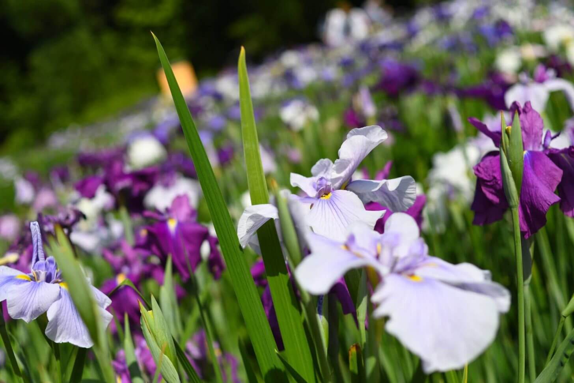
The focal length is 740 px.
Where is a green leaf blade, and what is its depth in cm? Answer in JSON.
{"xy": [272, 241], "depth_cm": 60.7}
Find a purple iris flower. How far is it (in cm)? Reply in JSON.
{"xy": [414, 290], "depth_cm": 50.1}
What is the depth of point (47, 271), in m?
0.667
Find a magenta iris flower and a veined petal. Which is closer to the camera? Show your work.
Magenta iris flower: pixel (182, 239), depth ≈ 85.4 cm
Veined petal: pixel (436, 320), depth ≈ 48.2 cm
Comparison: 48.2 < 85.4
Answer: veined petal
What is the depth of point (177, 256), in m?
0.860
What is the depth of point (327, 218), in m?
0.608
